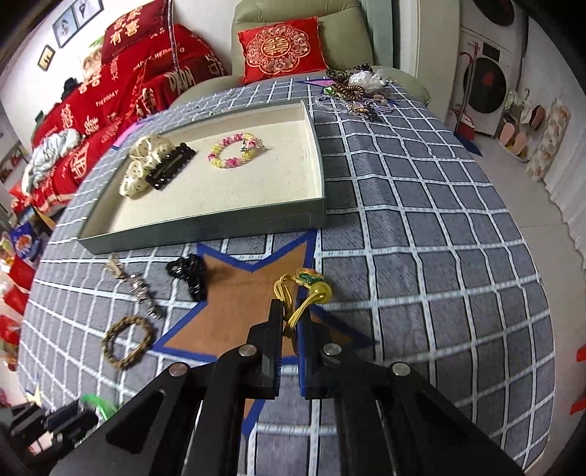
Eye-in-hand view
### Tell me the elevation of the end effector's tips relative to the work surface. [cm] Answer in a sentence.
To bring its tips level with the work surface, the hand must descend 2.1 centimeters.

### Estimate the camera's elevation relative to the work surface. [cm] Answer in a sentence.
The camera is 14.9 centimeters above the work surface.

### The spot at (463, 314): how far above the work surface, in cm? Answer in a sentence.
Relative to the work surface, the height of the spot at (463, 314) is 0.0 centimeters.

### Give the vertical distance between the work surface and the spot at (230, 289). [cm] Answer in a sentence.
Measured up from the work surface, the spot at (230, 289) is at 0.0 centimeters.

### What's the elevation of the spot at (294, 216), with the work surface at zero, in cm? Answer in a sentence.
Relative to the work surface, the height of the spot at (294, 216) is 2.0 centimeters.

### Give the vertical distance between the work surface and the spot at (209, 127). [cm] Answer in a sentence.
Relative to the work surface, the height of the spot at (209, 127) is 1.8 centimeters.

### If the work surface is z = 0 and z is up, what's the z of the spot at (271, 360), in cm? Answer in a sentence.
Measured up from the work surface, the spot at (271, 360) is at 6.5 centimeters.

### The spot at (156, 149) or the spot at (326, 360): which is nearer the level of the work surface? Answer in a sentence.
The one that's lower is the spot at (156, 149).

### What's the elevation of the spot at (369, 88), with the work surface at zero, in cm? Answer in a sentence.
Relative to the work surface, the height of the spot at (369, 88) is 2.1 centimeters.

